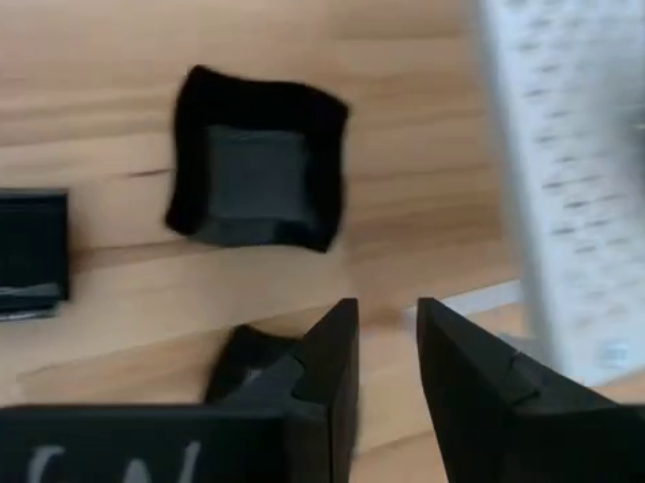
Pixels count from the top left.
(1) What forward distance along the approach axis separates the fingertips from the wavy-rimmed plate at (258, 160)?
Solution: 0.158 metres
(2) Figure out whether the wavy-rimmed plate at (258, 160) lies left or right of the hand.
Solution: Left
